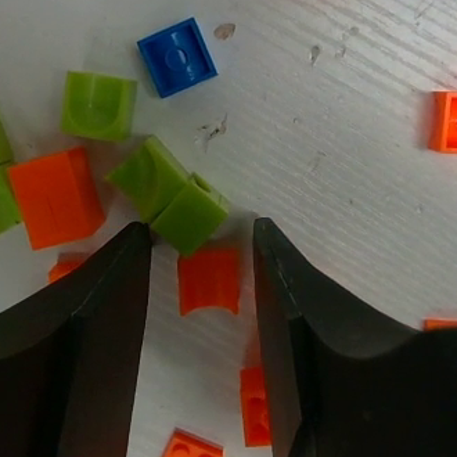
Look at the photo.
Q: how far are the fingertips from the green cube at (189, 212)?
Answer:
0.012 meters.
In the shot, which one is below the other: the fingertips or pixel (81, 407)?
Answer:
Pixel (81, 407).
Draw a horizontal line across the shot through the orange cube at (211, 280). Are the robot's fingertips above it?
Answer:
Yes.
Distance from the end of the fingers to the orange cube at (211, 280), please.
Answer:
0.014 meters.
